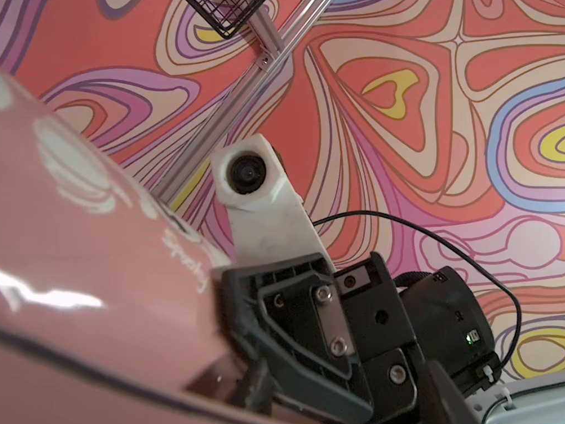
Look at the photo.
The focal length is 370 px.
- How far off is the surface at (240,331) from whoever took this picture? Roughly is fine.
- 10 centimetres
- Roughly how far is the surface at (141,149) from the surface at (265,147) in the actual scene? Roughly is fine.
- 50 centimetres
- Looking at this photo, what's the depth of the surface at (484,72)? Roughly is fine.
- 62 centimetres
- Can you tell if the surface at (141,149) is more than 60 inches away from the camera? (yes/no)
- no
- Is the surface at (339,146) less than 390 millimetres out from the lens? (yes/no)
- no
